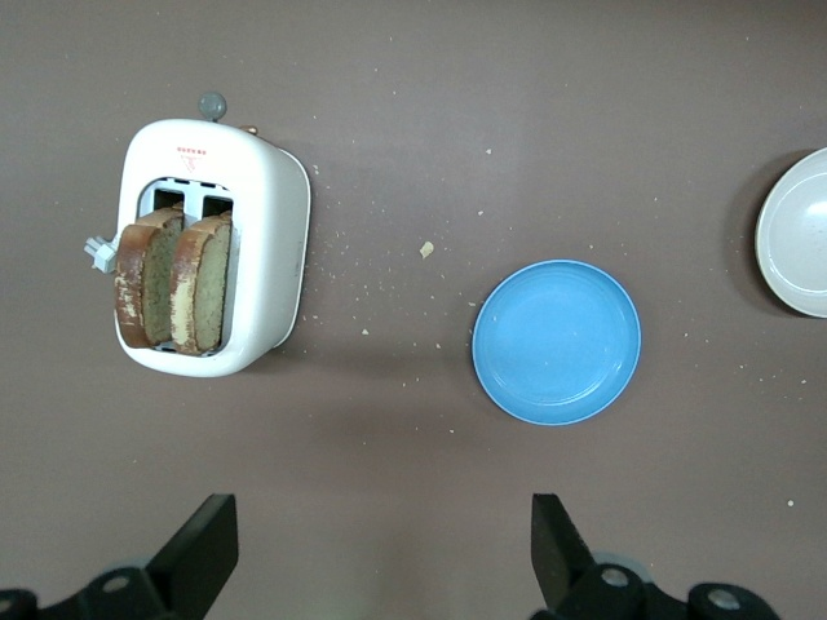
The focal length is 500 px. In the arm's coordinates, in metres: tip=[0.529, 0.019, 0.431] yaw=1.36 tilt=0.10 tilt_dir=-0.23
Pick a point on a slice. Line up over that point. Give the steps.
Slice: pixel (147, 239)
Spot straight below the gripper: (409, 300)
Error right in the image ≈ -0.187 m
Error up in the image ≈ 0.083 m
Image right, in the arm's axes = (cos(yaw), sin(yaw)) = (cos(1.36), sin(1.36)) = (0.209, 0.978)
Image up, in the arm's axes = (-sin(yaw), cos(yaw)) = (-0.978, 0.209)
Move = error right * image right + error up * image up = -0.187 * (0.209, 0.978) + 0.083 * (-0.978, 0.209) = (-0.120, -0.166) m
Target = tip + move = (0.529, 0.019) + (-0.120, -0.166) = (0.409, -0.147) m
Distance to move = sqrt((-0.120)^2 + (-0.166)^2) = 0.205 m
Lined up before moving (within 0.02 m)? 0.205 >= 0.02, so no
